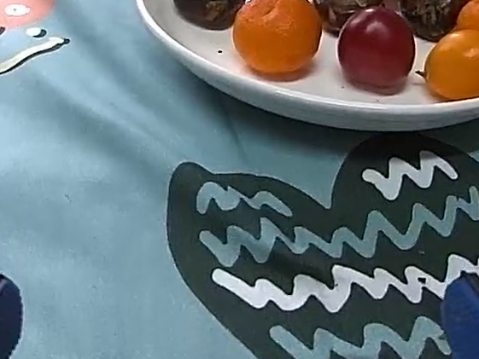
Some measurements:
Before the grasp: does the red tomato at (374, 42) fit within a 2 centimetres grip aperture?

no

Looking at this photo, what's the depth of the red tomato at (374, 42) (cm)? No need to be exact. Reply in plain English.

I'd estimate 24 centimetres.

